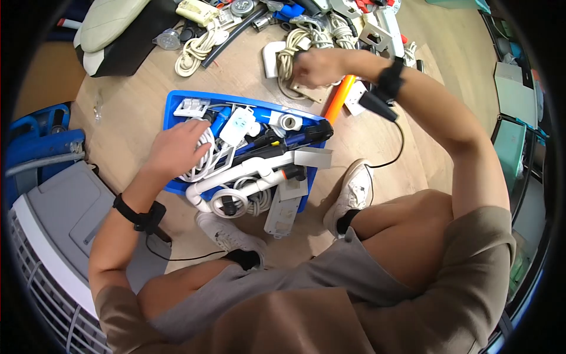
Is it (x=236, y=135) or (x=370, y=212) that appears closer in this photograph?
(x=370, y=212)

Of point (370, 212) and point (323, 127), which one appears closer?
point (370, 212)

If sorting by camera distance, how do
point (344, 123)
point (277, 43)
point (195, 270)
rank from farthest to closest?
point (344, 123) → point (277, 43) → point (195, 270)

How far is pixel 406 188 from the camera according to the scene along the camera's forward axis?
0.67 meters

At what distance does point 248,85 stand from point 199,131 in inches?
9.02

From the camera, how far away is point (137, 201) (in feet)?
0.77

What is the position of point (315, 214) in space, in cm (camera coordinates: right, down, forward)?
(12.8, 13.2, 65.5)

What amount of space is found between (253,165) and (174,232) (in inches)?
18.77

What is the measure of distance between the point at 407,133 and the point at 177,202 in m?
0.92

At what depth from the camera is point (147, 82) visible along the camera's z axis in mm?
391

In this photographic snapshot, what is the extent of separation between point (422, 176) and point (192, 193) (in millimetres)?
919

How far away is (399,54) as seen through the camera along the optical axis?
38.7 cm

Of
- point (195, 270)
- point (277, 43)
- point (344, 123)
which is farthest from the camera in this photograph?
point (344, 123)

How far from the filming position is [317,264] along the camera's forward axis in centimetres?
40.7

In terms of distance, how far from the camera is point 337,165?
1.950ft

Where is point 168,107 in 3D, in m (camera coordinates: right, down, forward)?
(-0.289, -0.183, 0.373)

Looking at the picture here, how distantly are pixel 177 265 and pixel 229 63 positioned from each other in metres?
0.71

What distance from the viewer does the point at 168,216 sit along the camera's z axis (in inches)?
22.59

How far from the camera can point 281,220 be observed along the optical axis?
49.0 cm

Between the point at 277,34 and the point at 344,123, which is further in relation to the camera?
the point at 344,123

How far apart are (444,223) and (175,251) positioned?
86.6cm

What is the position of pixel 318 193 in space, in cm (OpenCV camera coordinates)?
(13.2, 5.4, 62.7)

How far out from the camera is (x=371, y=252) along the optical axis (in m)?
0.24
